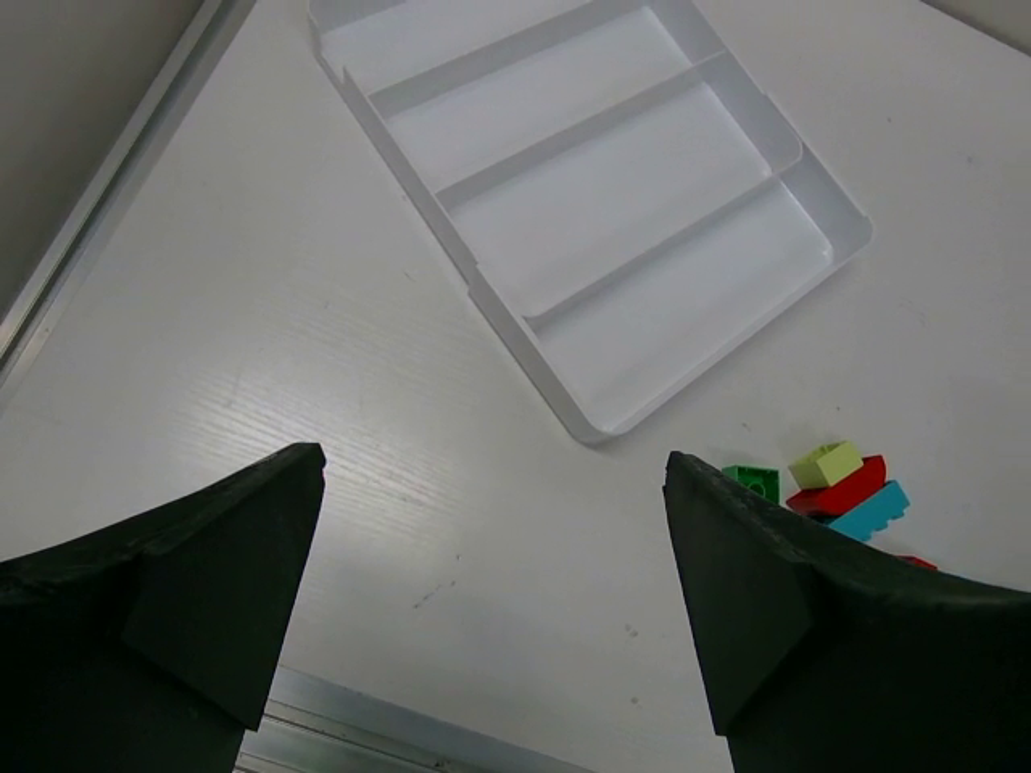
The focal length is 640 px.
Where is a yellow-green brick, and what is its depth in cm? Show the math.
Location: (832, 462)
Edge pixels: (798, 482), (856, 448)
Size in pixels = √((856 − 798)² + (482 − 448)²) = 67 px
True size ≈ 4.4 cm
Depth = focal length × true size ÷ size in pixels = 640 × 4.4 ÷ 67 = 42.0 cm
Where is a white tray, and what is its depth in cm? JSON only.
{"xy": [629, 208], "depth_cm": 45.7}
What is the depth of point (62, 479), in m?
0.350
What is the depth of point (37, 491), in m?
0.346
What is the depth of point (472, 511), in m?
0.391
